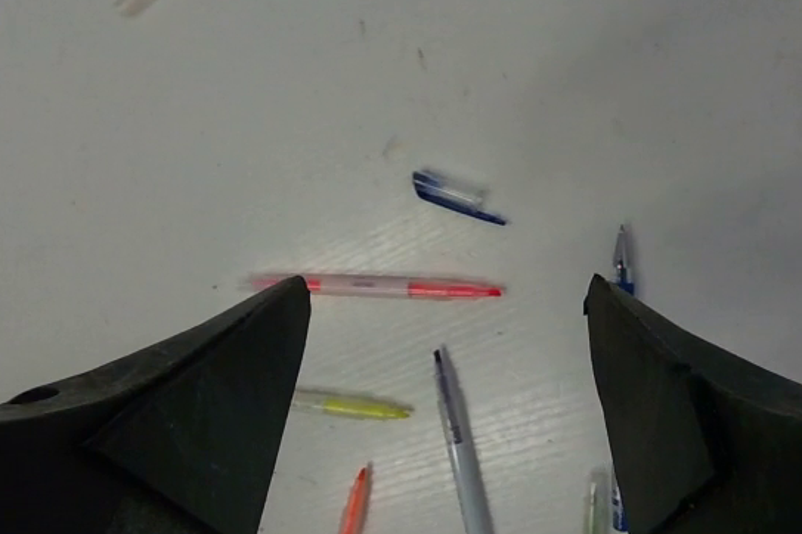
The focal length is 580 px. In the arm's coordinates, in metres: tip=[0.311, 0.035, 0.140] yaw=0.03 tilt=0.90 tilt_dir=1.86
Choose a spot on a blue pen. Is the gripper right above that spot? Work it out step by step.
Blue pen: pixel (461, 453)
Where the gripper would land: (542, 259)
Gap right in the picture ≈ -0.040 m
Gap up in the picture ≈ -0.097 m
Picture right, in the arm's axes = (cos(yaw), sin(yaw)) = (cos(0.03), sin(0.03)) = (1.000, 0.030)
Picture up, in the arm's axes = (-sin(yaw), cos(yaw)) = (-0.030, 1.000)
Move = gap right × picture right + gap up × picture up = -0.040 × (1.000, 0.030) + (-0.097) × (-0.030, 1.000) = (-0.037, -0.098) m
Goal = tip + move = (0.311, 0.035) + (-0.037, -0.098) = (0.274, -0.063) m
Distance to move = √((-0.037)² + (-0.098)²) = 0.105 m
Lined up (within 0.02 m)? 0.105 ≥ 0.02, so no
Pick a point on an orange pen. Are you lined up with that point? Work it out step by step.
Orange pen: pixel (353, 517)
Where the gripper would land: (542, 259)
Gap right in the picture ≈ -0.099 m
Gap up in the picture ≈ -0.139 m
Picture right, in the arm's axes = (cos(yaw), sin(yaw)) = (cos(0.03), sin(0.03)) = (1.000, 0.030)
Picture up, in the arm's axes = (-sin(yaw), cos(yaw)) = (-0.030, 1.000)
Move = gap right × picture right + gap up × picture up = -0.099 × (1.000, 0.030) + (-0.139) × (-0.030, 1.000) = (-0.095, -0.142) m
Goal = tip + move = (0.311, 0.035) + (-0.095, -0.142) = (0.216, -0.107) m
Distance to move = √((-0.095)² + (-0.142)²) = 0.171 m
Lined up (within 0.02 m)? 0.171 ≥ 0.02, so no
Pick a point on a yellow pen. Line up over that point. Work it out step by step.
Yellow pen: pixel (310, 399)
Where the gripper would land: (542, 259)
Gap right in the picture ≈ -0.124 m
Gap up in the picture ≈ -0.078 m
Picture right, in the arm's axes = (cos(yaw), sin(yaw)) = (cos(0.03), sin(0.03)) = (1.000, 0.030)
Picture up, in the arm's axes = (-sin(yaw), cos(yaw)) = (-0.030, 1.000)
Move = gap right × picture right + gap up × picture up = -0.124 × (1.000, 0.030) + (-0.078) × (-0.030, 1.000) = (-0.122, -0.082) m
Goal = tip + move = (0.311, 0.035) + (-0.122, -0.082) = (0.189, -0.047) m
Distance to move = √((-0.122)² + (-0.082)²) = 0.147 m
Lined up already (within 0.02 m)? 0.147 ≥ 0.02, so no
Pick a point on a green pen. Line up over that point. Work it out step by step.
Green pen: pixel (595, 514)
Where the gripper would land: (542, 259)
Gap right in the picture ≈ 0.025 m
Gap up in the picture ≈ -0.120 m
Picture right, in the arm's axes = (cos(yaw), sin(yaw)) = (cos(0.03), sin(0.03)) = (1.000, 0.030)
Picture up, in the arm's axes = (-sin(yaw), cos(yaw)) = (-0.030, 1.000)
Move = gap right × picture right + gap up × picture up = 0.025 × (1.000, 0.030) + (-0.120) × (-0.030, 1.000) = (0.029, -0.119) m
Goal = tip + move = (0.311, 0.035) + (0.029, -0.119) = (0.340, -0.084) m
Distance to move = √(0.029² + (-0.119)²) = 0.122 m
Lined up already (within 0.02 m)? 0.122 ≥ 0.02, so no
